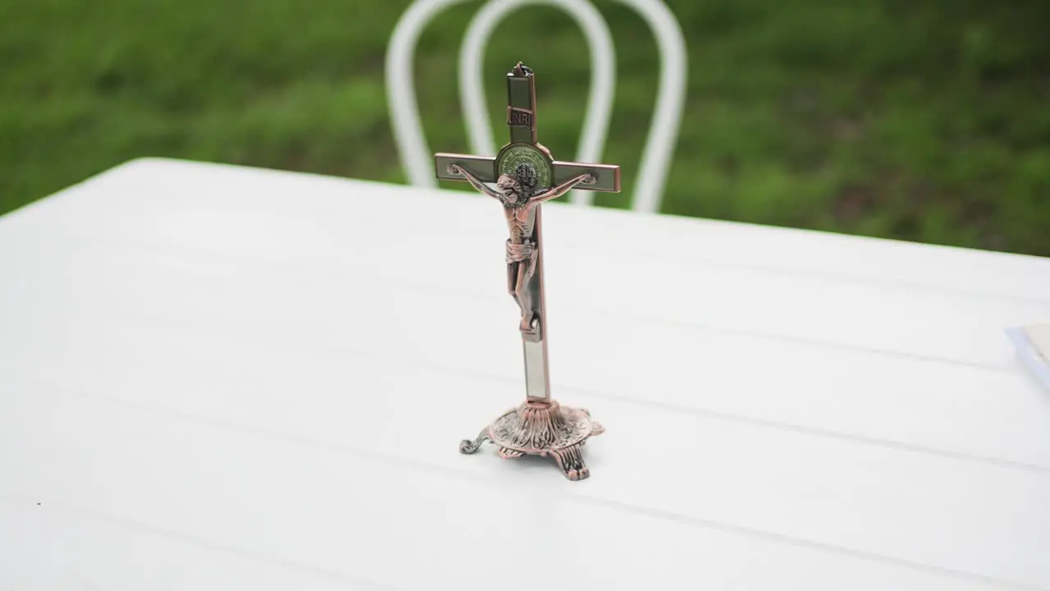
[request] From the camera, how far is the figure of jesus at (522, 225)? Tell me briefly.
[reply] About 886 mm from the camera.
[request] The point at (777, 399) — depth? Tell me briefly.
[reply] Roughly 982 mm.
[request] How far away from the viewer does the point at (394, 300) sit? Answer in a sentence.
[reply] It's roughly 1124 mm from the lens.
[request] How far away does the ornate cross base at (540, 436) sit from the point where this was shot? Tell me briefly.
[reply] 926 mm or so.
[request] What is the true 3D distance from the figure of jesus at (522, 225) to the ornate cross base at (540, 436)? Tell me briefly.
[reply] Close to 118 mm.
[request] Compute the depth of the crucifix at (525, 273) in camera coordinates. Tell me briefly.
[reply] 893 mm from the camera.
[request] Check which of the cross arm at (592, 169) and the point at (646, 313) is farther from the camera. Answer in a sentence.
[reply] The point at (646, 313) is more distant.
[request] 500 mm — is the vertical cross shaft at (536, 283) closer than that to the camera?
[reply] Nope.
